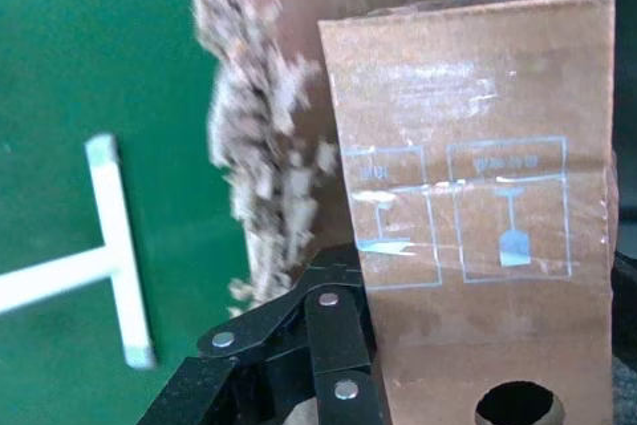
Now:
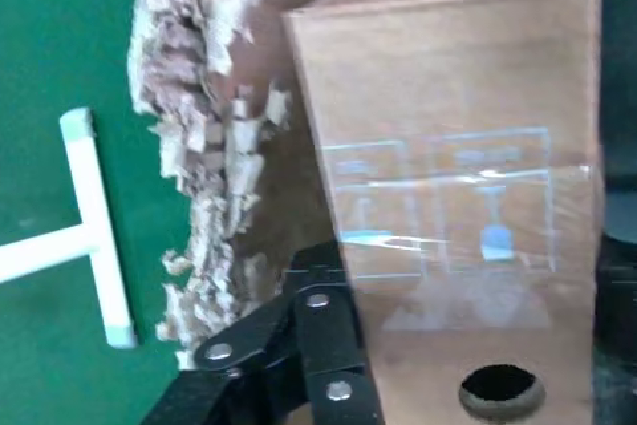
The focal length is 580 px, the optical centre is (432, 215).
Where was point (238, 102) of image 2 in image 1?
[294, 154]
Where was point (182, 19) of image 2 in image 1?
[253, 89]
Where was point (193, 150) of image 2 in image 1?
[259, 196]
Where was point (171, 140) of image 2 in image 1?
[241, 187]
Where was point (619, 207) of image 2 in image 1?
[628, 236]
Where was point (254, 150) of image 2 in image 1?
[307, 194]
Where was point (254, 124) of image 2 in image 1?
[307, 172]
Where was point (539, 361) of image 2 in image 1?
[558, 378]
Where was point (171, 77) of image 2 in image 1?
[242, 136]
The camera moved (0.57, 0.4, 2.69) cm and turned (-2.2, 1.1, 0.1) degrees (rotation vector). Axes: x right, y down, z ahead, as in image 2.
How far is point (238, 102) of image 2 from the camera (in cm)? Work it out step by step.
In image 1: (294, 154)
Lens distortion: small
Without the rotation = (294, 154) rotated by (2.2, -1.1, -0.1) degrees = (281, 131)
Shift in x = 281 − 238 = 43 px
Pixels from centre = 281 − 432 = -151 px
Depth = (focal length × move right − pixels from centre × move ahead) / shift = (580 × 0.57 − (-151) × 2.69) / 43 = (330.6 − (-406.19)) / 43 = 736.79 / 43 = 17.1 cm
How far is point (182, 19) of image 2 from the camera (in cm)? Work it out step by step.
In image 1: (253, 89)
Lens distortion: small
Without the rotation = (253, 89) rotated by (2.2, -1.1, -0.1) degrees = (239, 65)
Shift in x = 239 − 182 = 57 px
Pixels from centre = 239 − 432 = -193 px
Depth = (focal length × move right − pixels from centre × move ahead) / shift = (580 × 0.57 − (-193) × 2.69) / 57 = (330.6 − (-519.17)) / 57 = 849.77 / 57 = 14.9 cm
